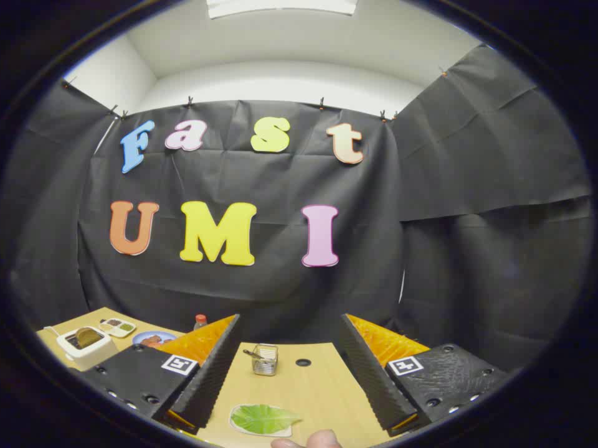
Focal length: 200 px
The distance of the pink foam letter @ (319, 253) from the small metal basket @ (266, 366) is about 57.5 cm.
